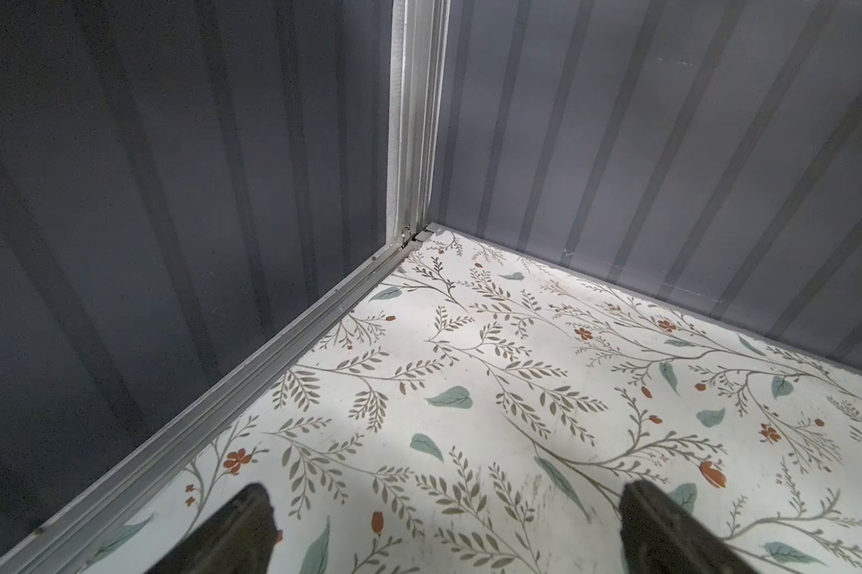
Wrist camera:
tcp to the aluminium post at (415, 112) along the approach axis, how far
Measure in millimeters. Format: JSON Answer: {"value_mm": 376}
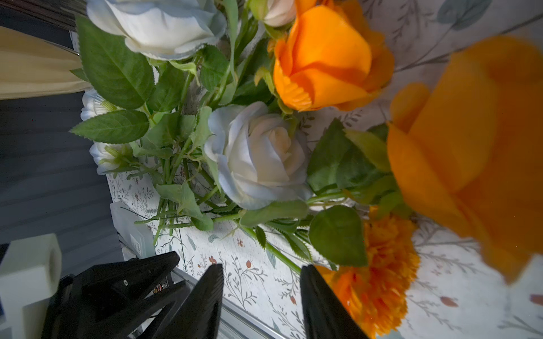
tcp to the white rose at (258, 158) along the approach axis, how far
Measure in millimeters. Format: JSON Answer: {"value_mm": 40}
